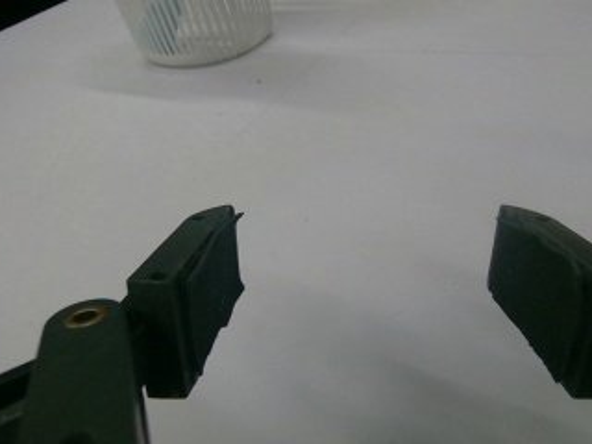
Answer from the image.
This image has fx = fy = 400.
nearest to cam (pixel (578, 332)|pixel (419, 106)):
pixel (578, 332)
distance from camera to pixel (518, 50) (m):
0.25
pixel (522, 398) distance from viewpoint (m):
0.11
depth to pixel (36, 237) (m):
0.22
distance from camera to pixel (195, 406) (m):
0.13
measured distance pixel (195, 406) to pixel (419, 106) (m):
0.19
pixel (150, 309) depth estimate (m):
0.07
